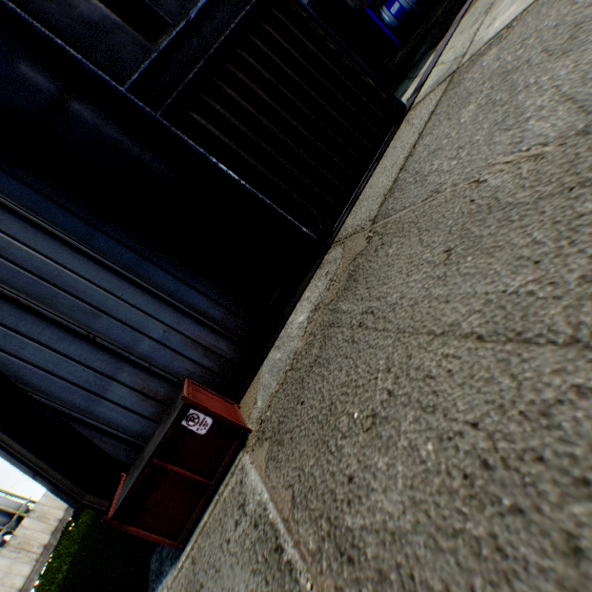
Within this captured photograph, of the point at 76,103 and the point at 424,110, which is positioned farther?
the point at 424,110

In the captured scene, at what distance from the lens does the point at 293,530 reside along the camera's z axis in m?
2.82

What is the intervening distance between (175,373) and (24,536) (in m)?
35.9

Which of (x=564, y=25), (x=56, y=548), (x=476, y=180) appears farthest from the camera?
(x=56, y=548)

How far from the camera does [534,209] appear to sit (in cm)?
262

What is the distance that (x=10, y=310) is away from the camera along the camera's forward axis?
5.17m

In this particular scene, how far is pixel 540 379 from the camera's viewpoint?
182cm

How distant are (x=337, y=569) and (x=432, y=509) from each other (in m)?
0.91

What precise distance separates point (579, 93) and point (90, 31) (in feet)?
25.5

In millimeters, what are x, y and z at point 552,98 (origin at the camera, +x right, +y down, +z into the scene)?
(2879, -2215, 3458)

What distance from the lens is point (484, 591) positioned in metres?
1.49

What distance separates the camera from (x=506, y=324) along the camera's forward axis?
2.22 m

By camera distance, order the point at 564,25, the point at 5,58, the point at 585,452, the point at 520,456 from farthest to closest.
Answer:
1. the point at 5,58
2. the point at 564,25
3. the point at 520,456
4. the point at 585,452

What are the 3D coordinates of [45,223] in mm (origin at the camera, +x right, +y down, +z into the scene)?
(-4470, -1290, 5427)

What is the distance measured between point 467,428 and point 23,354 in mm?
6631

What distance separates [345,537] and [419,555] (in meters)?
0.68

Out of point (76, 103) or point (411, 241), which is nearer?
point (411, 241)

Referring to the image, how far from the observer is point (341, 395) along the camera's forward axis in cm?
340

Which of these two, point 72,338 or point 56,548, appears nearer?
point 72,338

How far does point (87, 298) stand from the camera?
5.58 m

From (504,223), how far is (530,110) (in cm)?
190

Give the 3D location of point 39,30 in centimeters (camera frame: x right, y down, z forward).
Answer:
(-453, -470, 540)

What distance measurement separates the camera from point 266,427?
450cm
